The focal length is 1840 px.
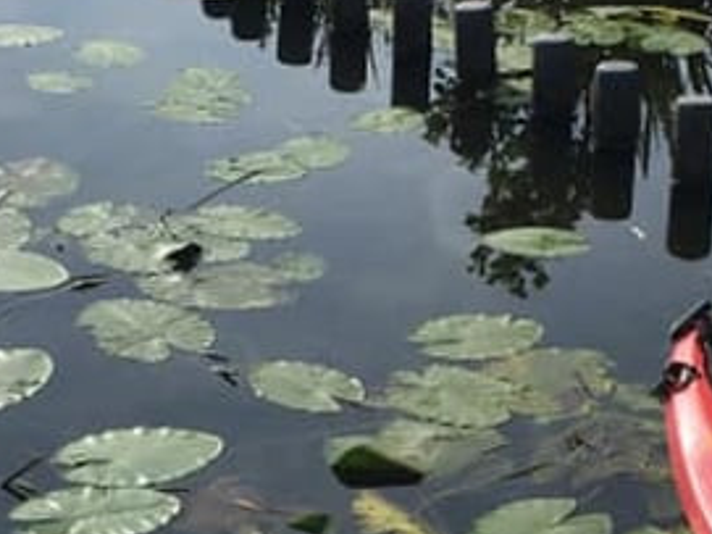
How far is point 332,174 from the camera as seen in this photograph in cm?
680

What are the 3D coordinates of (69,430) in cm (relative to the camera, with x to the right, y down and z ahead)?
(-78, 44, 501)

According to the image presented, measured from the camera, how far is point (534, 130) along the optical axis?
7169mm

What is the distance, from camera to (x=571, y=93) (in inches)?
283

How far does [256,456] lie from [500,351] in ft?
2.81

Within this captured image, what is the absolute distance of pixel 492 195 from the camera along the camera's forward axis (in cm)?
671

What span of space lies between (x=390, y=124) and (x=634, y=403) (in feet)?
8.04

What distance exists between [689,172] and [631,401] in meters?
1.60

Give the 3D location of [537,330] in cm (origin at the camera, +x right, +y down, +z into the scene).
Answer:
(54, 19, 545)

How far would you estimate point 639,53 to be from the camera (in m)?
8.02

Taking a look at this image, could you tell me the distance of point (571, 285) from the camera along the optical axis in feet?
19.6

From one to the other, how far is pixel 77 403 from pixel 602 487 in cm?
149

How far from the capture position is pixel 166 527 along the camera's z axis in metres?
4.55

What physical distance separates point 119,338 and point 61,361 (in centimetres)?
18

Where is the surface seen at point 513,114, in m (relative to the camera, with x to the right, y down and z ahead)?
(0.63, -0.61, 7.36)

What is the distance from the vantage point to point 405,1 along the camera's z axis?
25.4 ft

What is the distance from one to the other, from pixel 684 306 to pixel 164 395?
169cm

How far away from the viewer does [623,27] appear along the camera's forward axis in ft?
26.9
